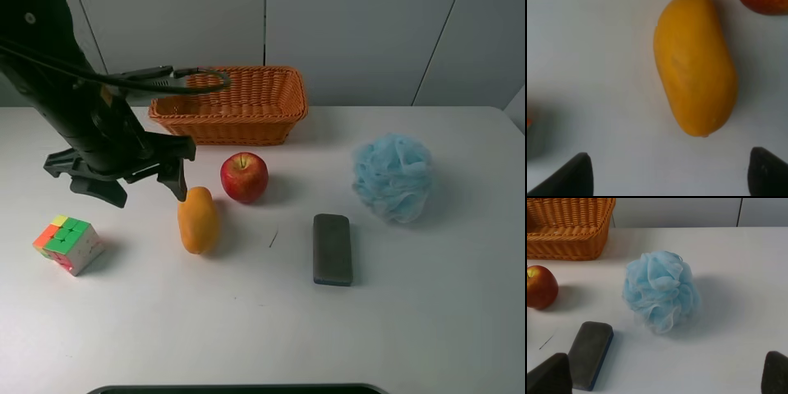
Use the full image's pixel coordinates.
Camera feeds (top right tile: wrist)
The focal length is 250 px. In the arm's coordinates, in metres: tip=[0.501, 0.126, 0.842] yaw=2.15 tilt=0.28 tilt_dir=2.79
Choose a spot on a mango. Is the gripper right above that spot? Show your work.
Mango: at (696, 70)
Going straight down, the gripper lands at: (637, 106)
Gap right in the image ≈ 0.033 m
Gap up in the image ≈ 0.038 m
Image right, in the arm's axes = (cos(yaw), sin(yaw)) = (cos(2.15), sin(2.15)) = (-0.547, 0.837)
Image up, in the arm's axes = (-sin(yaw), cos(yaw)) = (-0.837, -0.547)
Move = gap right × image right + gap up × image up = 0.033 × (-0.547, 0.837) + 0.038 × (-0.837, -0.547) = (-0.050, 0.007) m
Target = tip + move = (0.501, 0.126) + (-0.050, 0.007) = (0.451, 0.133) m
Length of the move = √((-0.050)² + 0.007²) = 0.050 m
Lined up (within 0.02 m)? 0.050 ≥ 0.02, so no
